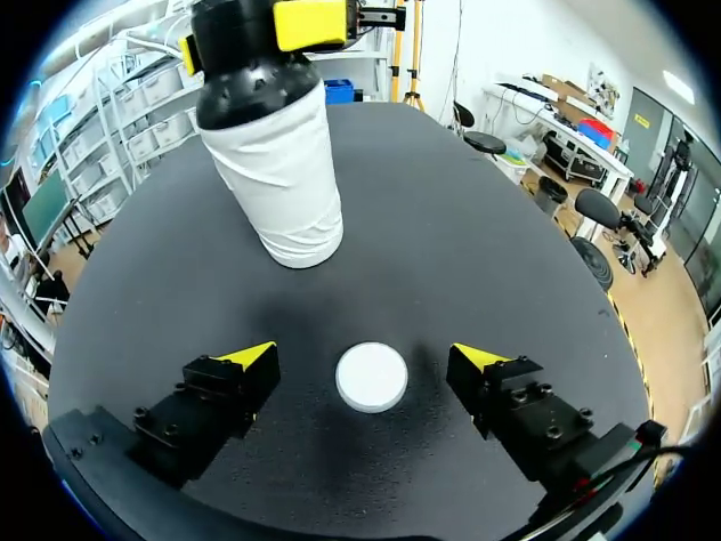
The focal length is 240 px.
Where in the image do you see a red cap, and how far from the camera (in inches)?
red cap not visible
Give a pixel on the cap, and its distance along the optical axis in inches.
<372, 378>, 3.7in
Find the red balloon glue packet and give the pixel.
not in this picture
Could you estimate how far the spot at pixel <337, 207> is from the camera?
6.4in
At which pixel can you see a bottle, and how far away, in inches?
<282, 166>, 3.9in
